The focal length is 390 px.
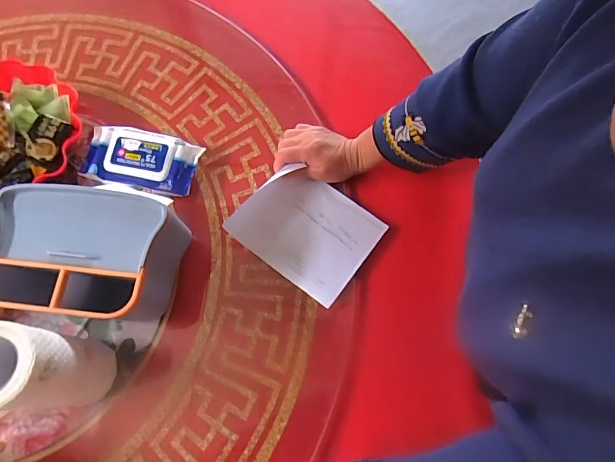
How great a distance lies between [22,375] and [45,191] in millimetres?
215

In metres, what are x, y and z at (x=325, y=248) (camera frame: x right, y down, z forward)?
(0.025, 0.024, 0.551)

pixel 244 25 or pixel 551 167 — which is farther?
pixel 244 25

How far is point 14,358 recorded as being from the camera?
344mm

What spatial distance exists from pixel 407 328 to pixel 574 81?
0.351 metres

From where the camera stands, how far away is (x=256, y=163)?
0.605 metres

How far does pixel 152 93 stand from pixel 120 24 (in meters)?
0.160

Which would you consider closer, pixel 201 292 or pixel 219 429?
pixel 219 429

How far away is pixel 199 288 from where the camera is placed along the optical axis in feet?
2.037

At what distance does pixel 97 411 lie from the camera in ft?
1.669

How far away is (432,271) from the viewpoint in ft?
1.771

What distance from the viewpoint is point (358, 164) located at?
0.550 m

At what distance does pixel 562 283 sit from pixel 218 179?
48.5cm

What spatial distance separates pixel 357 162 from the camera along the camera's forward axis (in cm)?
54.9

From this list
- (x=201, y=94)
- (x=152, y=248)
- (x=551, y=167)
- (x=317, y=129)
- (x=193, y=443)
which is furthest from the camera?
(x=201, y=94)

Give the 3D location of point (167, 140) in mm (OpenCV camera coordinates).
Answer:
(-206, -133, 569)

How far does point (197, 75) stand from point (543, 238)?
59.5 centimetres

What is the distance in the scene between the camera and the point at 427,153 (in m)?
0.510

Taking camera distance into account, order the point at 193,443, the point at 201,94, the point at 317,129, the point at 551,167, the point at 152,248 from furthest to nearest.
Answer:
the point at 201,94 > the point at 317,129 > the point at 193,443 > the point at 152,248 > the point at 551,167

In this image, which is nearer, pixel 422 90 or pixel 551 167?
pixel 551 167

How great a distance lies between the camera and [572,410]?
0.165m

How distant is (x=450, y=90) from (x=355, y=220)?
210 millimetres

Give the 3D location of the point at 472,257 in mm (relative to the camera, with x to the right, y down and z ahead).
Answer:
(153, 24, 358)
